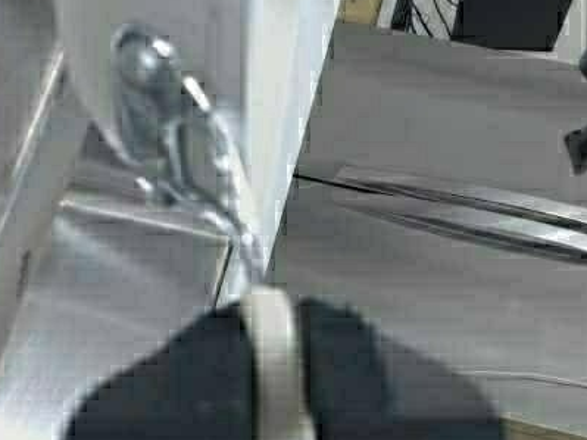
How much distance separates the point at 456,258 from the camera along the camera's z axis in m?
2.149

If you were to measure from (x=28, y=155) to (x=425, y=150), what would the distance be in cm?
192.1

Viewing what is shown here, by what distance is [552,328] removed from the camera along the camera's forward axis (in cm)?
209.2

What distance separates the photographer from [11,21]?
0.389m

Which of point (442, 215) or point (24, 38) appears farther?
point (442, 215)

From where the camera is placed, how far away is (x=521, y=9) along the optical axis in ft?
9.382

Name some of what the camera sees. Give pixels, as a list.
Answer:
- pan (191, 37)

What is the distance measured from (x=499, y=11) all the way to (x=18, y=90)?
2637 mm

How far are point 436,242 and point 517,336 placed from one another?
10.68 inches

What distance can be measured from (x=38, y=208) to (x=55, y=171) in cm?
1.7

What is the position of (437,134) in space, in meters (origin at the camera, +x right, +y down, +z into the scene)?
(0.332, -0.197, 2.274)

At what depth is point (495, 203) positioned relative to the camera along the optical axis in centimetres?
213.1

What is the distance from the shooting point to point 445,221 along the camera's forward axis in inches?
83.96

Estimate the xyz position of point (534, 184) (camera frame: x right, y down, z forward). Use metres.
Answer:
(0.542, -0.079, 2.205)

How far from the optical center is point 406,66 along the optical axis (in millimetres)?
2392

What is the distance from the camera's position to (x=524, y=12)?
112.63 inches
